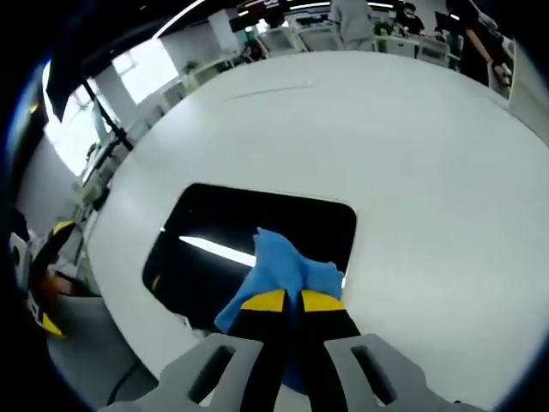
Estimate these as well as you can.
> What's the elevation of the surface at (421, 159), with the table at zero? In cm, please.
0.0 centimetres
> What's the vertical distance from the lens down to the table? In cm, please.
14.6 centimetres
